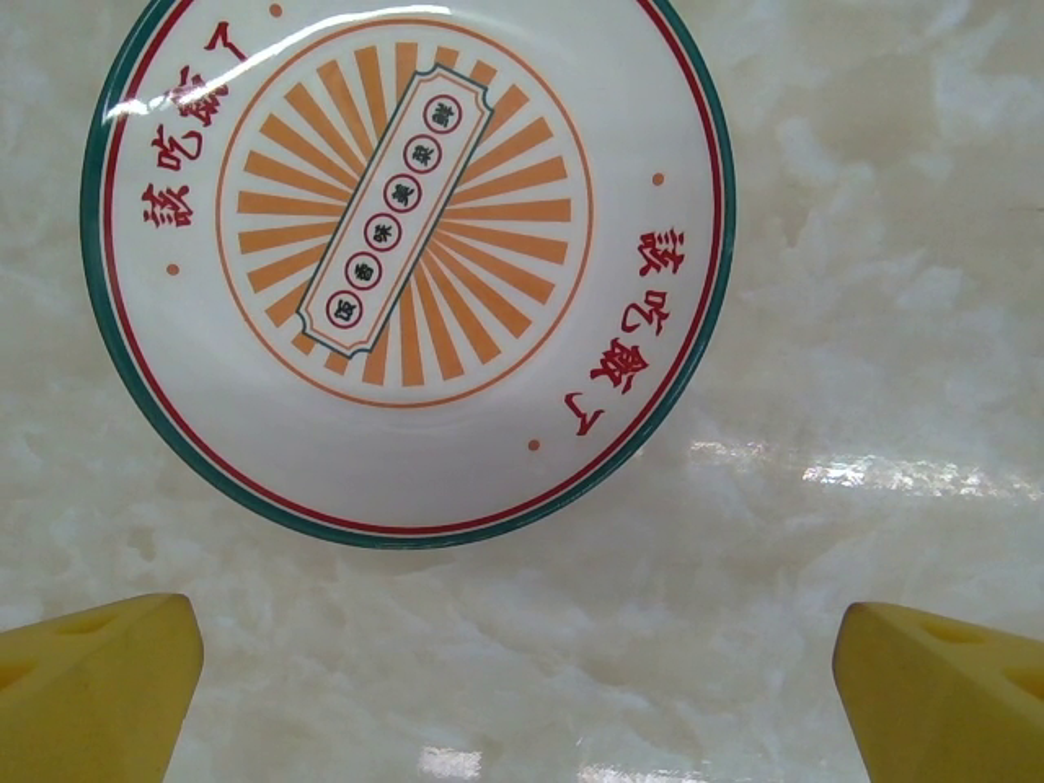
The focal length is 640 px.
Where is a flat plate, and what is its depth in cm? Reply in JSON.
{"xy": [408, 260], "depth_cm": 21.3}
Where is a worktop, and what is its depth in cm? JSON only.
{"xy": [888, 312], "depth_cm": 20.8}
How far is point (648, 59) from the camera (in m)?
0.201
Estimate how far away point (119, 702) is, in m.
0.078
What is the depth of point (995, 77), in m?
0.201
